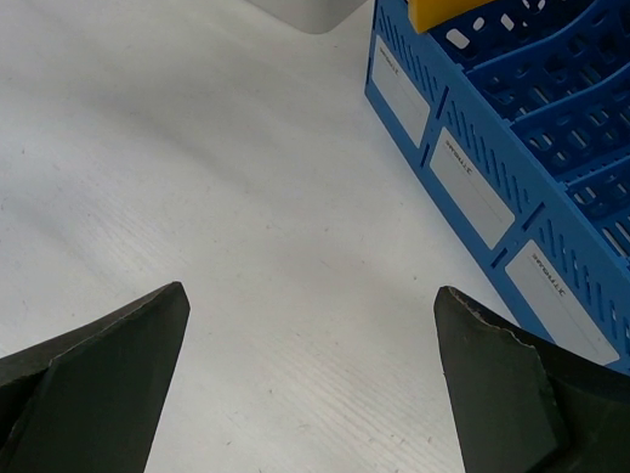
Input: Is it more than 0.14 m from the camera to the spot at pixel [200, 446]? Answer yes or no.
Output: Yes
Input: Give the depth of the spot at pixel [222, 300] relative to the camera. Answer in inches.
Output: Depth: 14 in.
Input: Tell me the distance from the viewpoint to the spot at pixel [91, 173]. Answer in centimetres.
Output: The depth is 42 cm.
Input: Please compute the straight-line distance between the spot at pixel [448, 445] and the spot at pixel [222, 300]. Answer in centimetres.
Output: approx 19 cm
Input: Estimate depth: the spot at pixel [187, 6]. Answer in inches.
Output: Somewhere near 20 in.
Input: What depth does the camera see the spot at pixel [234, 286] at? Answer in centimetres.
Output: It's about 37 cm away.
